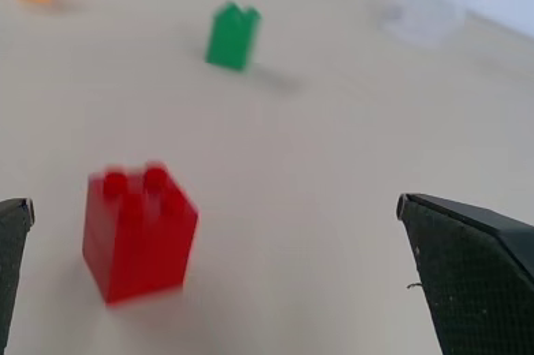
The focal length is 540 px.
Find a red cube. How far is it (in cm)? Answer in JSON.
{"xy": [139, 225], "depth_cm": 17.3}
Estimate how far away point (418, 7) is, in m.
0.58
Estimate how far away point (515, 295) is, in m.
0.07
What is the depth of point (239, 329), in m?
0.20
